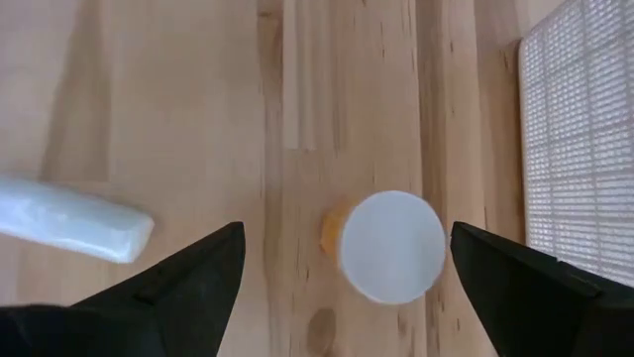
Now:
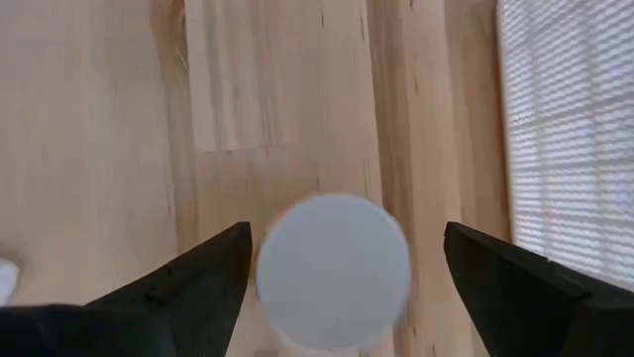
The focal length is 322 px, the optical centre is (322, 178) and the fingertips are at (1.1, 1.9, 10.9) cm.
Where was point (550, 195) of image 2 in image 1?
[557, 201]
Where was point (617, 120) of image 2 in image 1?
[609, 143]
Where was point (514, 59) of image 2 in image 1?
[532, 94]
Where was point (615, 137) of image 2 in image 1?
[607, 155]
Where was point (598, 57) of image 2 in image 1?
[595, 96]
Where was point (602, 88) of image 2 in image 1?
[598, 119]
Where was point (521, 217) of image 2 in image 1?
[534, 220]
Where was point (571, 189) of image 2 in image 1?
[574, 196]
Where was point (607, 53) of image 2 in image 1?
[601, 94]
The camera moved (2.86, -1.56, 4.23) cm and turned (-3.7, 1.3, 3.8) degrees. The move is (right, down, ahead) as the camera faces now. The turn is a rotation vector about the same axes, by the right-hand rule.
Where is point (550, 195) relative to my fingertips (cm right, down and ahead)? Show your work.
In image 1: (557, 201)
Lens distortion: small
Corrected for the turn = (557, 201) rotated by (3.7, -1.3, -3.8) degrees = (546, 165)
Disparity in y = 165 - 195 = -30 px
Pixels from centre = 165 - 178 = -13 px
Depth = (focal length * move down - pixels from centre * move ahead) / disparity = (322 * (-1.56) - (-13) * 4.23) / (-30) = (-502.32 - (-54.99)) / (-30) = -447.33 / (-30) = 14.9 cm
Right of the camera: about 10.7 cm
Down from the camera: about 0.8 cm
From the fingertips = (right, down, depth) - fingertips = (10.7, 0.8, 14.9) - (1.1, 1.9, 10.9) = (9.6, -1.1, 4.0) cm
Would the fingertips close on that exact spot? no
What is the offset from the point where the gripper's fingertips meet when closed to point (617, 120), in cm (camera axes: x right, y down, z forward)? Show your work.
In image 1: (609, 143)
Lens distortion: small, but the shift is too small to rely on once the turn is undone
Estimated depth: about 11.4 cm
Right of the camera: about 10.6 cm
Down from the camera: about -2.1 cm
From the fingertips = (right, down, depth) - fingertips = (10.6, -2.1, 11.4) - (1.1, 1.9, 10.9) = (9.5, -4.0, 0.5) cm
Would the fingertips close on that exact spot? no
